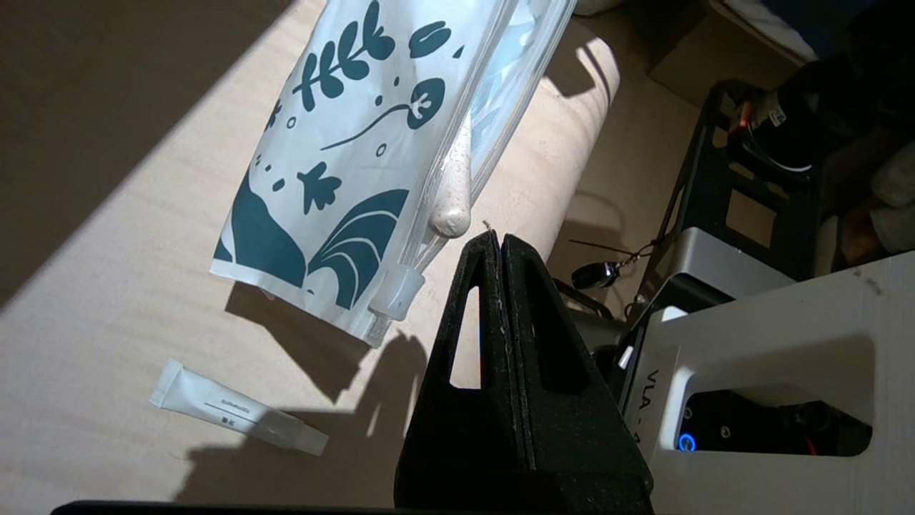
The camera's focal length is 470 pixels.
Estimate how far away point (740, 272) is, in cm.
43.4
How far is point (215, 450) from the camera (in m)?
0.19
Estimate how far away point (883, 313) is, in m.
0.22
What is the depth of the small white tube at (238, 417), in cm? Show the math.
Real size ≈ 7.2 cm
Edges: (158, 380), (319, 456)
Size in pixels = sqrt((319 - 158)^2 + (456 - 380)^2) = 178 px
Distance = focal length * real size / size in pixels = 470 * 7.2 / 178 = 19.0 cm
